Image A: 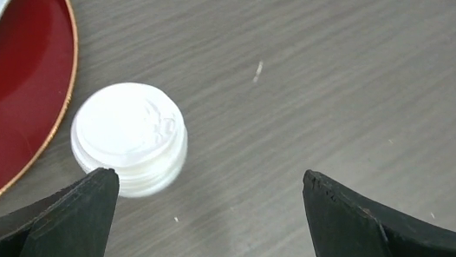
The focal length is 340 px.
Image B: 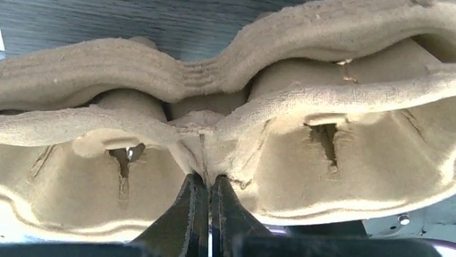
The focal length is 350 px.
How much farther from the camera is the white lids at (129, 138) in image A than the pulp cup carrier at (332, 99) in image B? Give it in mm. 159
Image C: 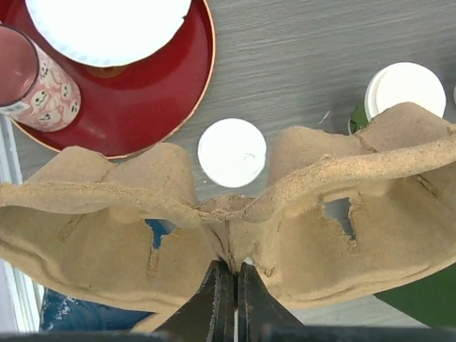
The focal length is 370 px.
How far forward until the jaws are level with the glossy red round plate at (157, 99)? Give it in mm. 369
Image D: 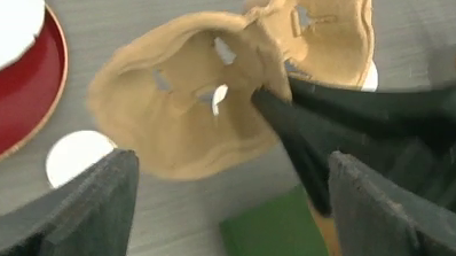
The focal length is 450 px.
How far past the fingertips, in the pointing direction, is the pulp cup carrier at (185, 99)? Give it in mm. 104
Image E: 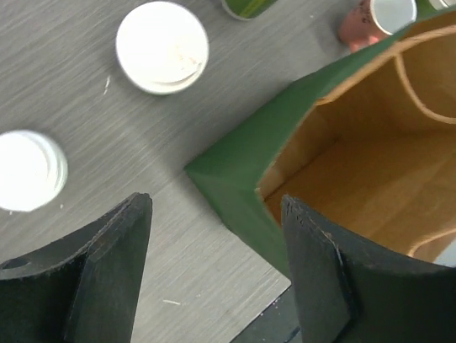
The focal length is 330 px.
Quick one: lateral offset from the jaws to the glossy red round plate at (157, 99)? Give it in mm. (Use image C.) 108 to the left
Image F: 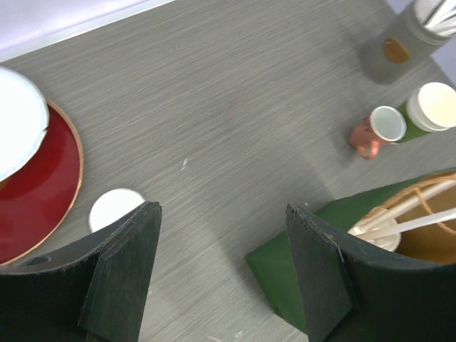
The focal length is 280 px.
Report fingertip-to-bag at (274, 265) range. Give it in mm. 238
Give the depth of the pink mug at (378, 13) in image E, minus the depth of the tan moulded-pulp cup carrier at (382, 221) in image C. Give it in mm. 261
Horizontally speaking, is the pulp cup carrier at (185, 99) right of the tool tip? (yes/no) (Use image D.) No.
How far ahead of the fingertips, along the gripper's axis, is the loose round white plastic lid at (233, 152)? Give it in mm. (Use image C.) 297
